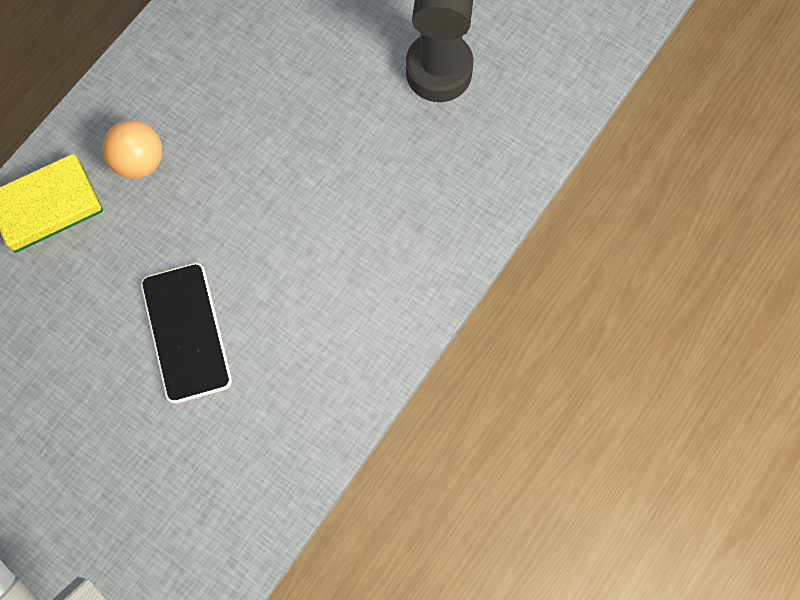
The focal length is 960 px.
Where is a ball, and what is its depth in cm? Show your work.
Pixel: (132, 149)
Edge pixels: (102, 149), (161, 149)
Size in pixels = 161 - 102 = 59 px
Physical size ≈ 6.4 cm
Distance = focal length * physical size / size in pixels = 960 * 6.4 / 59 = 104.1 cm
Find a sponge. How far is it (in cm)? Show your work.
Pixel: (46, 203)
Edge pixels: (29, 173), (56, 232)
Size in pixels = sqrt((56 - 29)^2 + (232 - 173)^2) = 65 px
Physical size ≈ 7.7 cm
Distance = focal length * physical size / size in pixels = 960 * 7.7 / 65 = 113.7 cm
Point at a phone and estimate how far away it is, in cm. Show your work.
Pixel: (185, 333)
Edge pixels: (170, 270), (200, 396)
Size in pixels = sqrt((200 - 170)^2 + (396 - 270)^2) = 130 px
Physical size ≈ 15.1 cm
Distance = focal length * physical size / size in pixels = 960 * 15.1 / 130 = 111.5 cm
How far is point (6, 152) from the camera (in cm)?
206.3
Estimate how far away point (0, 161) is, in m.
2.057
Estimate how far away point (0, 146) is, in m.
2.067
